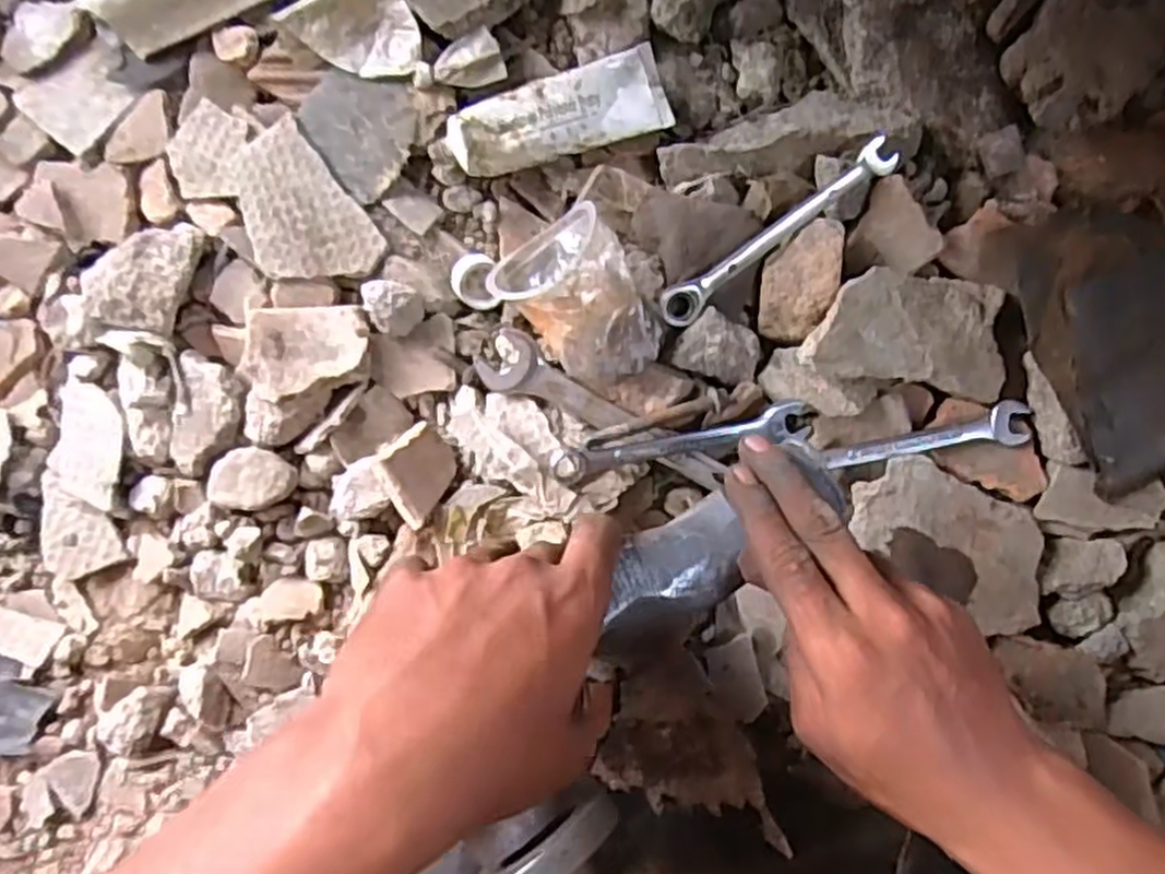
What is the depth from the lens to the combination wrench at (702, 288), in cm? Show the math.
Opposite edges: (666, 321), (896, 149)
True size across the line of sight ≈ 15.8 cm
Apparent size = √((896 − 666)² + (321 − 149)²) = 287 px
Focal length ≈ 840 px
Distance = focal length × true size / apparent size = 840 × 15.8 / 287 = 46.2 cm
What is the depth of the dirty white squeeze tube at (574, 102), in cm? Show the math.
Opposite edges: (451, 152), (661, 82)
True size across the line of sight ≈ 12.1 cm
Apparent size = √((661 − 451)² + (152 − 82)²) = 221 px
Distance = focal length × true size / apparent size = 840 × 12.1 / 221 = 46.0 cm
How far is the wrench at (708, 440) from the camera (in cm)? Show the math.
Opposite edges: (552, 469), (816, 413)
True size across the line of sight ≈ 15.0 cm
Apparent size = √((816 − 552)² + (469 − 413)²) = 270 px
Distance = focal length × true size / apparent size = 840 × 15.0 / 270 = 46.7 cm
